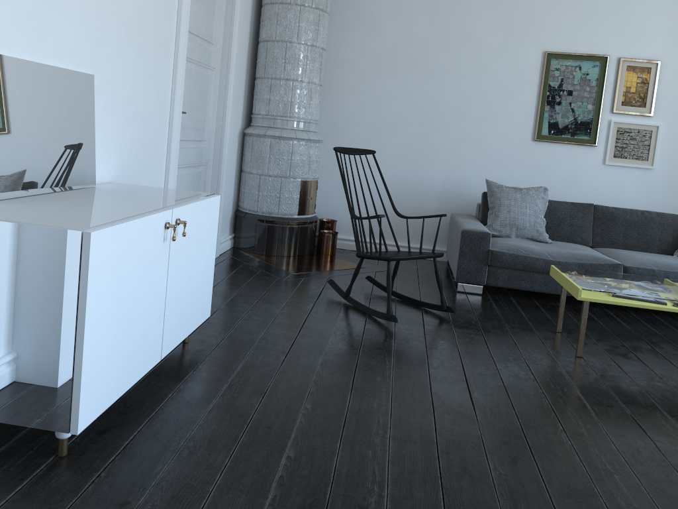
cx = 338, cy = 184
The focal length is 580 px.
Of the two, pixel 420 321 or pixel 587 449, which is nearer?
pixel 587 449

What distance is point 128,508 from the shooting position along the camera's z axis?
1612 mm

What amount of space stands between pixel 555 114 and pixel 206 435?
4380mm

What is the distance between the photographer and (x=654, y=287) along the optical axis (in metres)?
9.46

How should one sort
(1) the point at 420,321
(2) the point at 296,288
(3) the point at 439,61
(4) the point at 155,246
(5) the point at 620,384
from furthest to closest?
(3) the point at 439,61, (2) the point at 296,288, (1) the point at 420,321, (5) the point at 620,384, (4) the point at 155,246

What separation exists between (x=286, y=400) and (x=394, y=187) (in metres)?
3.38

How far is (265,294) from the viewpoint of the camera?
12.5 feet

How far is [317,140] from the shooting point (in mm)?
5115

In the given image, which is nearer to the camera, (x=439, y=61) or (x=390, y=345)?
(x=390, y=345)

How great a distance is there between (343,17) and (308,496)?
14.7 feet

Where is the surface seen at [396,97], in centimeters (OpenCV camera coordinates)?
(54, -82, 547)

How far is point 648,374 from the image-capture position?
3.06 meters

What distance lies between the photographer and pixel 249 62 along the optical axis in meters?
5.14

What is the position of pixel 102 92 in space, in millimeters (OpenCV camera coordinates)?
(-1110, -433, 2734)

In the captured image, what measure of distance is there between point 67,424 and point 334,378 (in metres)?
1.20

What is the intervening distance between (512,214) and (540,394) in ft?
7.41

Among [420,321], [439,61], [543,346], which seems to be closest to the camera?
[543,346]

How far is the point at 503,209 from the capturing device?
15.7ft

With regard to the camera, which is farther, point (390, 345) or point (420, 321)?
point (420, 321)

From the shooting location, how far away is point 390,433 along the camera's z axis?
217 centimetres

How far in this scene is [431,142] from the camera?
547cm

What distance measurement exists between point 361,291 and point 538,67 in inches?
108

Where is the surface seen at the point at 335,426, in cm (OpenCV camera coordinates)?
(-1, 90, 218)
